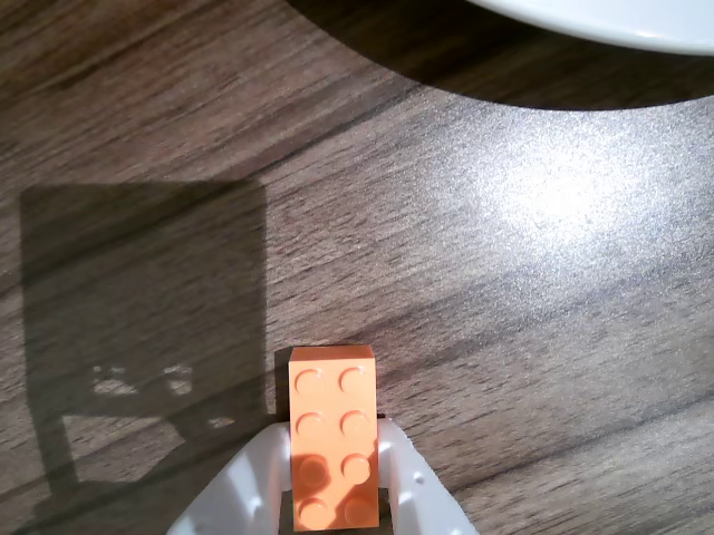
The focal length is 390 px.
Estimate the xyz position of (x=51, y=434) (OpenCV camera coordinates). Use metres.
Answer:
(-0.071, 0.037, 0.100)

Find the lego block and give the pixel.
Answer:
(331, 435)

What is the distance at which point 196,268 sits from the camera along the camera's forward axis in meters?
0.095

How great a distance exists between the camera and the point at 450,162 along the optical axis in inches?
3.47

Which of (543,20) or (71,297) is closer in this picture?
(543,20)

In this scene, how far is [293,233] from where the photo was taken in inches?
3.63

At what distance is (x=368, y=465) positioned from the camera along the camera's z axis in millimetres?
84

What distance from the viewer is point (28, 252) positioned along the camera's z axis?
0.099 metres

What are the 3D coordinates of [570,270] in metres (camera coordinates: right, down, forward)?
(0.054, -0.005, 0.086)

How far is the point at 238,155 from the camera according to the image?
0.305 feet

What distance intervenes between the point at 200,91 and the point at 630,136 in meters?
0.098

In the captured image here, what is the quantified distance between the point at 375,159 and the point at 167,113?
0.051m

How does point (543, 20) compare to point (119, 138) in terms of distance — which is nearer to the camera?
point (543, 20)

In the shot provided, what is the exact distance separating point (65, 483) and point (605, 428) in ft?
0.433

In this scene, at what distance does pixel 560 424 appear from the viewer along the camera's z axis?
0.288 ft

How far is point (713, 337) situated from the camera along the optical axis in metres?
0.084

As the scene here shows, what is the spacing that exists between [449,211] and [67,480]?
11.7 centimetres
